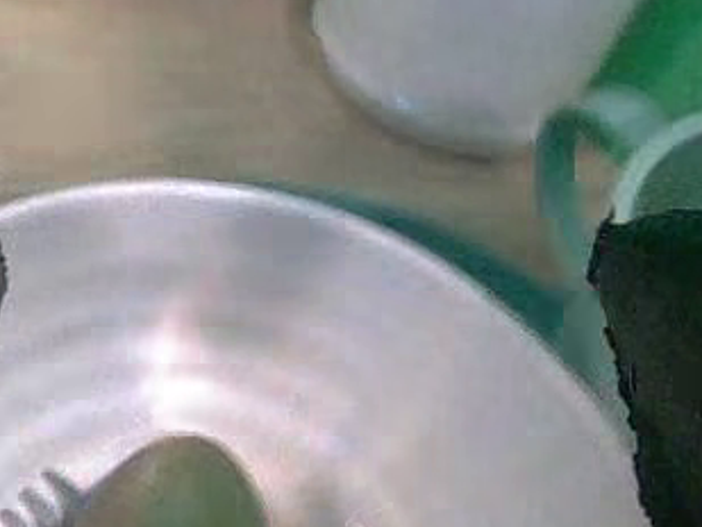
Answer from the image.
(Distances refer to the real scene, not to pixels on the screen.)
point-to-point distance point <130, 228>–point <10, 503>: 5.6 centimetres
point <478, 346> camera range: 18.1 centimetres
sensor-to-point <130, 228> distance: 17.3 centimetres
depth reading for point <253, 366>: 18.8 centimetres
